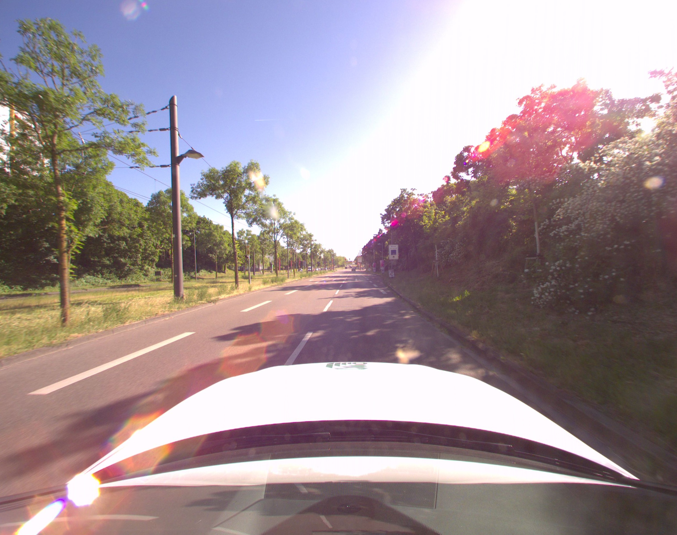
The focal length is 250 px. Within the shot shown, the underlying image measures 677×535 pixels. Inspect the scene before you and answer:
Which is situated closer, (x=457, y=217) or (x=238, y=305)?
(x=238, y=305)

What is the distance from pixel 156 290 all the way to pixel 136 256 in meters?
20.3

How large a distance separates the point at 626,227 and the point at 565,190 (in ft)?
14.9

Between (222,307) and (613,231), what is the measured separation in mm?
11998

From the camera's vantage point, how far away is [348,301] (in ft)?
38.3

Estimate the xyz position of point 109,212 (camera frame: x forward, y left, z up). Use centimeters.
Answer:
(1869, 1725, 391)

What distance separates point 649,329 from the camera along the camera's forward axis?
4.51 m

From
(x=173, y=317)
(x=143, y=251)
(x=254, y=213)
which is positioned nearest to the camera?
(x=173, y=317)

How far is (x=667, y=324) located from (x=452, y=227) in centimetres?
1731

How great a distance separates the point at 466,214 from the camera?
16299 mm

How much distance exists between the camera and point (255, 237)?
148 feet

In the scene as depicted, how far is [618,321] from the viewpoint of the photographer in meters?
5.09

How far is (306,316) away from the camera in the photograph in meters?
7.90

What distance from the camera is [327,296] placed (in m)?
13.6

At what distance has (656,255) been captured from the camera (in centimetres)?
539

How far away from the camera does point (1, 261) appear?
23.4 metres

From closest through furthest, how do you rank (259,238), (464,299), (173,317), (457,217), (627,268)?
1. (627,268)
2. (173,317)
3. (464,299)
4. (457,217)
5. (259,238)

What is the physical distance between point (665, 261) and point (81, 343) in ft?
41.3

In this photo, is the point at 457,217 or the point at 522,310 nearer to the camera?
the point at 522,310

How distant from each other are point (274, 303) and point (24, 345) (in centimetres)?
711

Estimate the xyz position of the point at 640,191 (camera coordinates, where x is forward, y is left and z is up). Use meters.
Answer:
(5.00, -5.87, 1.44)

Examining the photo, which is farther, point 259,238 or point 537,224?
point 259,238

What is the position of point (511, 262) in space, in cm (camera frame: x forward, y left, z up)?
(986, -654, 13)
